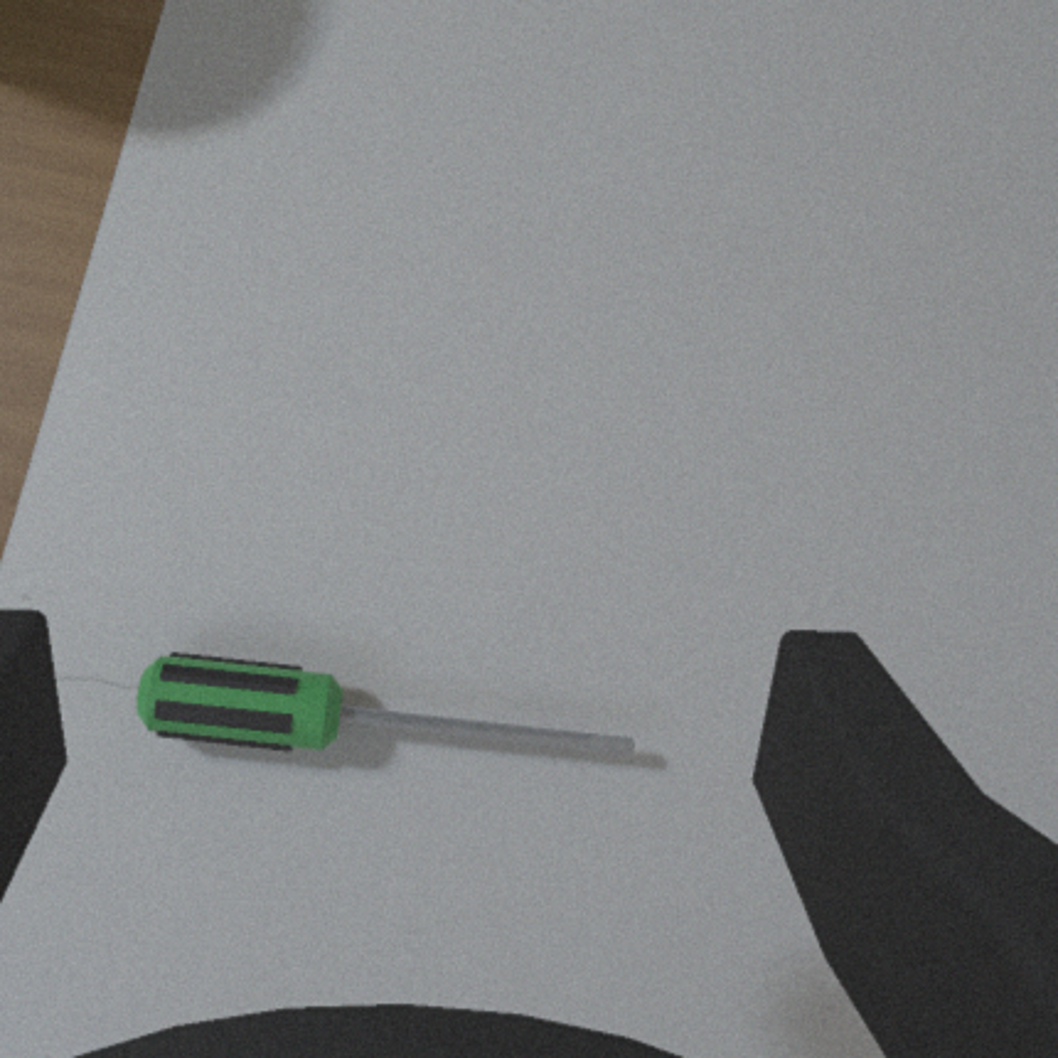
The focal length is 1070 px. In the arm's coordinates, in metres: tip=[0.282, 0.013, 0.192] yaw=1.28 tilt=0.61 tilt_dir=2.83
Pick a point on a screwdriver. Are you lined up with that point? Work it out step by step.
Screwdriver: pixel (296, 709)
Where the gripper would land if lowered straight down: (401, 687)
Error right in the image ≈ -0.023 m
Error up in the image ≈ -0.006 m
Image right, in the arm's axes = (cos(yaw), sin(yaw)) = (cos(1.28), sin(1.28)) = (0.287, 0.958)
Image up, in the arm's axes = (-sin(yaw), cos(yaw)) = (-0.958, 0.287)
Move = error right × image right + error up × image up = -0.023 × (0.287, 0.958) + (-0.006) × (-0.958, 0.287) = (-0.001, -0.024) m
Goal = tip + move = (0.282, 0.013) + (-0.001, -0.024) = (0.281, -0.011) m
Distance to move = √((-0.001)² + (-0.024)²) = 0.024 m
Lined up (within 0.02 m)? 0.024 ≥ 0.02, so no
